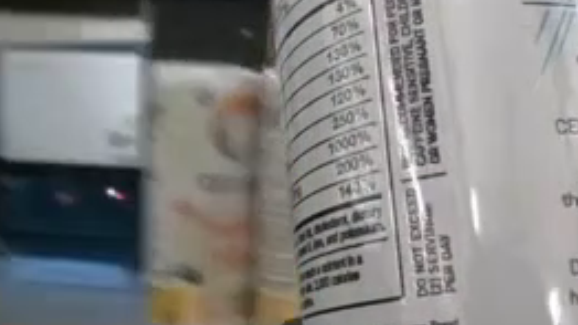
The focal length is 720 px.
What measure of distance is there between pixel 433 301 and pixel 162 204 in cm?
29.7

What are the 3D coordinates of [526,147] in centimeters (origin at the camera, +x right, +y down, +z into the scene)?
(2.6, -0.2, 7.6)

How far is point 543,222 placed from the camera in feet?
0.240

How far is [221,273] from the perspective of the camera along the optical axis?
35.3cm

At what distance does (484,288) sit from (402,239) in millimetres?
11

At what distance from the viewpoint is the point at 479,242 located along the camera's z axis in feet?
0.242

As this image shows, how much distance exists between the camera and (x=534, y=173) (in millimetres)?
75

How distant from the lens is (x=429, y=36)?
0.268 ft

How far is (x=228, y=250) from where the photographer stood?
353 millimetres

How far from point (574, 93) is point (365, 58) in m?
0.025

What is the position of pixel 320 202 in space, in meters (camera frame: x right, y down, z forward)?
(0.004, 0.005, 0.087)

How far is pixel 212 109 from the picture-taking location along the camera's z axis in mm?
352

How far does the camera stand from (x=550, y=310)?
0.231 feet

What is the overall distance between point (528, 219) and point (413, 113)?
0.058ft

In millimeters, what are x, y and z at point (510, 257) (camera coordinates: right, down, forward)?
(23, 10, 73)

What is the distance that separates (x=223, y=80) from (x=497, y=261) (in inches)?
11.43

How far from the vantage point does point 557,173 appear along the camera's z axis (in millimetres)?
75
